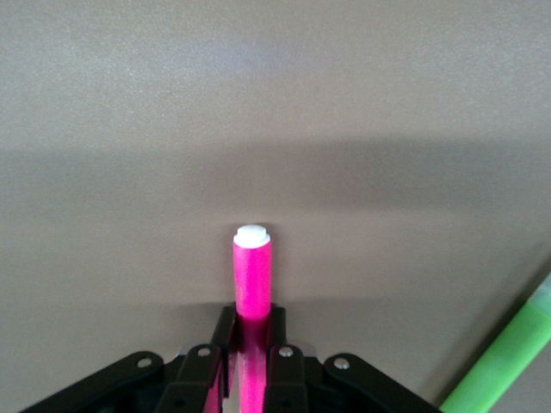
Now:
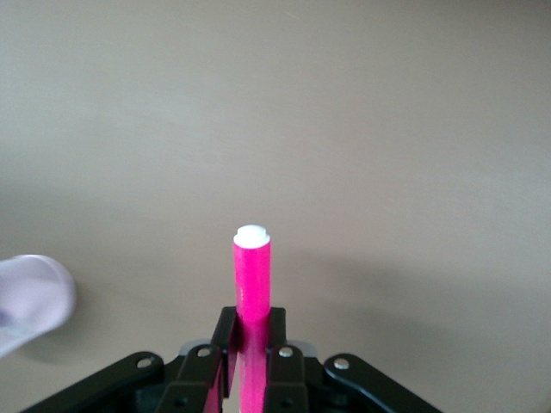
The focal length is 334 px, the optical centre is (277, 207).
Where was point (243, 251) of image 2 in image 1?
moved
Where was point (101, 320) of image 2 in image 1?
out of view
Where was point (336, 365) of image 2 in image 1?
on the gripper
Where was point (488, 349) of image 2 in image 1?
[331, 304]
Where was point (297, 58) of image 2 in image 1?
out of view
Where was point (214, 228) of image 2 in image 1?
out of view
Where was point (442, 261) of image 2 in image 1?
[189, 152]
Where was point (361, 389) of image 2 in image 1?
on the gripper
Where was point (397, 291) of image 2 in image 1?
[123, 236]
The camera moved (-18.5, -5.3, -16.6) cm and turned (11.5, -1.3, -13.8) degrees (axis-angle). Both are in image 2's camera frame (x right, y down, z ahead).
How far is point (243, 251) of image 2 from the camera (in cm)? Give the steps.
Same point in image 1: it moved, so can't triangulate
Depth ~ 13.2 cm
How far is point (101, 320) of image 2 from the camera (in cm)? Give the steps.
Same point in image 1: out of view, so can't triangulate
Depth ~ 33.8 cm
